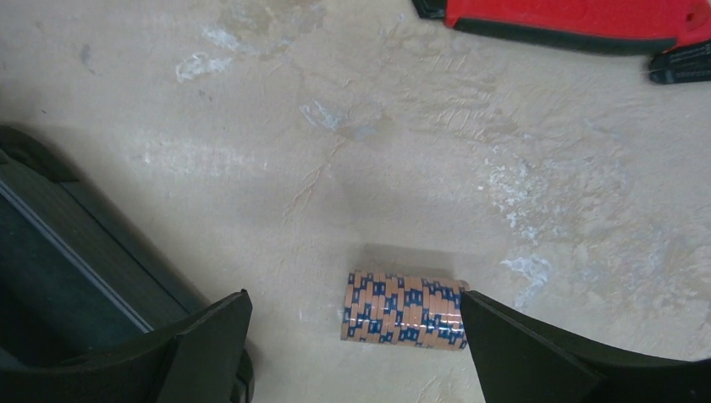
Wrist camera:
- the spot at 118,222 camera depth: 21.2 centimetres
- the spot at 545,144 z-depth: 21.9 centimetres
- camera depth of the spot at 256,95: 21.5 centimetres
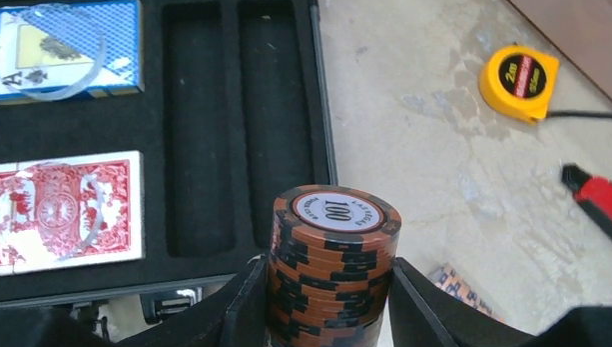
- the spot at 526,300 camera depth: 31.4 centimetres
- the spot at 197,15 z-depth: 31.7 centimetres
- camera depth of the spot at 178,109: 30.8 centimetres
